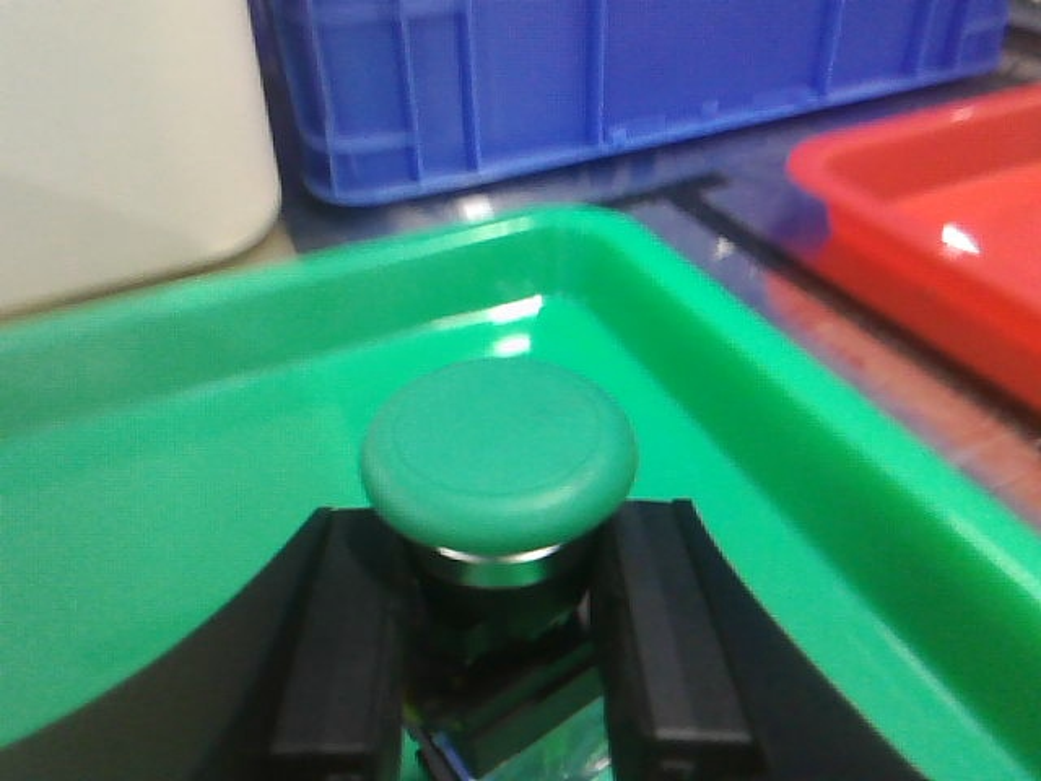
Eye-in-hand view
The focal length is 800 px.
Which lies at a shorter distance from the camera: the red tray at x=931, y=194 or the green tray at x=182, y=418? the green tray
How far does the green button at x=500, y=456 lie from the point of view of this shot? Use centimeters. about 10.2cm
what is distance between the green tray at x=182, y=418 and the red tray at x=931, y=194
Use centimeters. about 32.3cm
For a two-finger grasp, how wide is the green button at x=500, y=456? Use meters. about 0.036m
